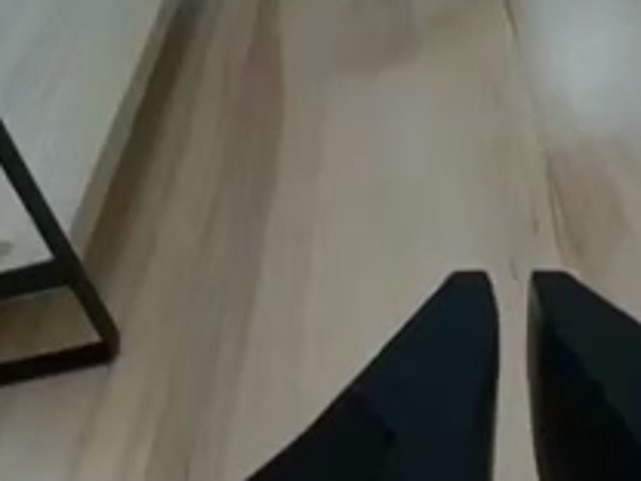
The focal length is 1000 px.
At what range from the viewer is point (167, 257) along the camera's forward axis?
1.310 feet

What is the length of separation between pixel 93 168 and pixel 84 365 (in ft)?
0.244

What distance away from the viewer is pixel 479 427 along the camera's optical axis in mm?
72

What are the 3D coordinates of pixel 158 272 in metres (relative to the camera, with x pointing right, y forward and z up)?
(-0.060, 0.393, -0.012)

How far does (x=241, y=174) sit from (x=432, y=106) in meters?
0.088

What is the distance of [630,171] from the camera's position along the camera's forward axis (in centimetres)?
35.3

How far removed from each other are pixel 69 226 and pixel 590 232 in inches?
7.06

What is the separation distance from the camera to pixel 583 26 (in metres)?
0.449

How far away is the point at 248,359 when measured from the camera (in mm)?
338

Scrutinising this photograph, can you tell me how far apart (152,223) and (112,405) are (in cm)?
10.1

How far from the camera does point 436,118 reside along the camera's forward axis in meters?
0.425

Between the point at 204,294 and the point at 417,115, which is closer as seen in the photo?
the point at 204,294

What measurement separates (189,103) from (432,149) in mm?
151

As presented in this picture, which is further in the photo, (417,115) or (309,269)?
(417,115)

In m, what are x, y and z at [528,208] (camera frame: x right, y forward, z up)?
(0.075, 0.355, 0.012)

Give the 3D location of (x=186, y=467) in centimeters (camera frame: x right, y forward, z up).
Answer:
(-3.8, 30.7, -6.6)

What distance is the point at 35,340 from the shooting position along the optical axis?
14.67 inches

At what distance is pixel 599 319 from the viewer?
0.294ft

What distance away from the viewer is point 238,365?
33.7 centimetres

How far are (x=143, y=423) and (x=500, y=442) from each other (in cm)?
11.7
